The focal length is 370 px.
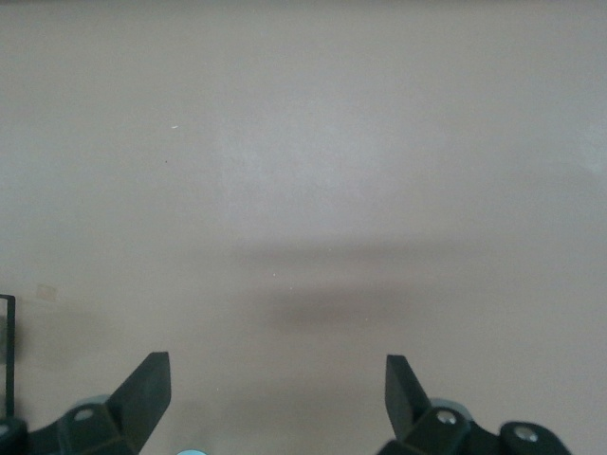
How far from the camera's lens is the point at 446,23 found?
517 mm

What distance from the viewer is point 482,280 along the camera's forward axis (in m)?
0.548

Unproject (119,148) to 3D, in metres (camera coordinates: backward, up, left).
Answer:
(-0.540, 0.119, 0.275)

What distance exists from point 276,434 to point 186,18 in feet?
2.105

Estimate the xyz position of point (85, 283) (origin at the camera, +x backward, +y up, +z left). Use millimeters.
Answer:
(-559, -84, 338)

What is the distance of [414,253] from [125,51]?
51.6 cm

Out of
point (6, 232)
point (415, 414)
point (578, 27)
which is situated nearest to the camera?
point (415, 414)

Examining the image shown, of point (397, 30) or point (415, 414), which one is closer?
point (415, 414)

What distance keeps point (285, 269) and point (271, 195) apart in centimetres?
11.2

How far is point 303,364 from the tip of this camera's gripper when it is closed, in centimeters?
42.7

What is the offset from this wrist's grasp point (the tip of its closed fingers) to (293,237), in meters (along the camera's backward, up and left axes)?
(-0.383, 0.047, 0.008)

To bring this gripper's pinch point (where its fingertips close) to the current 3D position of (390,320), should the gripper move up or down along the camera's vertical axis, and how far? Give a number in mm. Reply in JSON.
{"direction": "down", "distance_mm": 80}

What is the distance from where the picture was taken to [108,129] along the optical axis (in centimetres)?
53.8

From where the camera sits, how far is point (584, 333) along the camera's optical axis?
55.2cm

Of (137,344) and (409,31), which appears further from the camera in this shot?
(137,344)

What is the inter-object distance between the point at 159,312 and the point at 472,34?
616 mm

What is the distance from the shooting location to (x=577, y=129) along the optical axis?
1.727 ft

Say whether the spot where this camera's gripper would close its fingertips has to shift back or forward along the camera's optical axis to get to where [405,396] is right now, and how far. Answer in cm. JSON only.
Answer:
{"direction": "back", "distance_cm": 4.6}

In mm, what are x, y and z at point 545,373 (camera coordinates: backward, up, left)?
(-559, -222, -369)

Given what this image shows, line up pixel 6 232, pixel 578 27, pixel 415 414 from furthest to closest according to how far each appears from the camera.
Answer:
pixel 6 232, pixel 578 27, pixel 415 414

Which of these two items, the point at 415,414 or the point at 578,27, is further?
the point at 578,27

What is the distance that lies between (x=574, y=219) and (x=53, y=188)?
77.8 cm

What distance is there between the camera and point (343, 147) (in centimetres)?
53.4

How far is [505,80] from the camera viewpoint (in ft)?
1.713

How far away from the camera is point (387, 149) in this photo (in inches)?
21.00

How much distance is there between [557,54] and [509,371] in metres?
0.472

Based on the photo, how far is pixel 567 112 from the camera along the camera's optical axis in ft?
1.721
